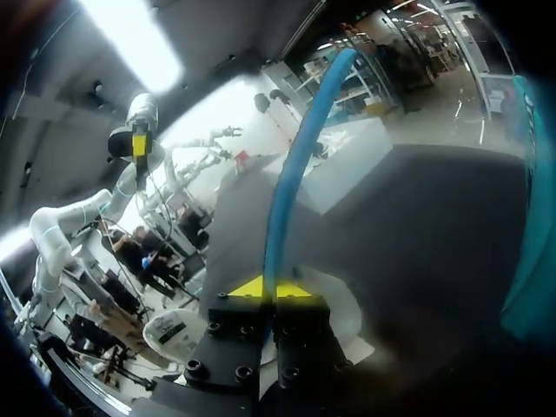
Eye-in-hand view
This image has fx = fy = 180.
### Depth-wise, how much farther is pixel x=213, y=186 than pixel x=398, y=109? No need to be exact. Reply in plain English.
Pixel x=213, y=186 sits 2.0 metres further back.

### Depth reading at pixel x=293, y=82? No need to be exact. Reply in plain English.
4.2 metres.

### For pixel x=261, y=149 and pixel x=418, y=173, how much farther from the camera is the first? No need to be exact. Reply in plain English.
Roughly 4.3 metres.

### More than 2 metres between the camera and pixel x=241, y=64? Reply YES or NO.
YES

### How much distance separates the camera from pixel x=264, y=148? No need to be exact. Reply in plain English.
Estimated at 4.6 metres.

### How much distance lies between pixel x=264, y=148 and pixel x=418, y=173, point to point? No need to be exact. Reply in plain English.
That's roughly 4.6 metres.

